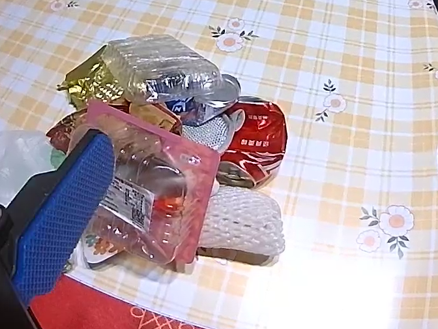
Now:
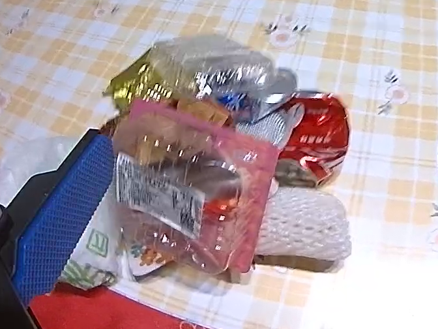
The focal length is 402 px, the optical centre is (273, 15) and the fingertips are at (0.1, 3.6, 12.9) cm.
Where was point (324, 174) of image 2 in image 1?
[261, 176]
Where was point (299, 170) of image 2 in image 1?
[239, 171]
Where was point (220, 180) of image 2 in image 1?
[167, 178]
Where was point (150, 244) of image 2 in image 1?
[103, 235]
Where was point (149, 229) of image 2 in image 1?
[103, 221]
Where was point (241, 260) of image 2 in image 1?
[186, 252]
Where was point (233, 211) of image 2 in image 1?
[179, 209]
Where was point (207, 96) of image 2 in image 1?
[157, 101]
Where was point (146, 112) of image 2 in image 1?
[102, 114]
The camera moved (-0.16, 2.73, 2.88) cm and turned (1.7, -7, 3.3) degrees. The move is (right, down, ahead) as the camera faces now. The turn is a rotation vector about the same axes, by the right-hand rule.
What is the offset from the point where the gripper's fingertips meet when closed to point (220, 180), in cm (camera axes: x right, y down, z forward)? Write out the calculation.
In image 1: (167, 178)
Lens distortion: too large to triangulate
Estimated depth ~ 28.0 cm
Right of the camera ~ -3.9 cm
Down from the camera ~ 12.3 cm
Offset = (right, down, depth) - fingertips = (-3.9, 12.3, 28.0) - (0.1, 3.6, 12.9) = (-4.0, 8.7, 15.1) cm
If I closed now, would that point be between the fingertips? no
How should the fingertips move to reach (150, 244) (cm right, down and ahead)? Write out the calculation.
In image 1: (103, 235)
Lens distortion: too large to triangulate
Estimated depth ~ 28.8 cm
Right of the camera ~ -10.4 cm
Down from the camera ~ 19.4 cm
Offset = (right, down, depth) - fingertips = (-10.4, 19.4, 28.8) - (0.1, 3.6, 12.9) = (-10.5, 15.8, 15.9) cm
If I closed now, would that point be between the fingertips? no
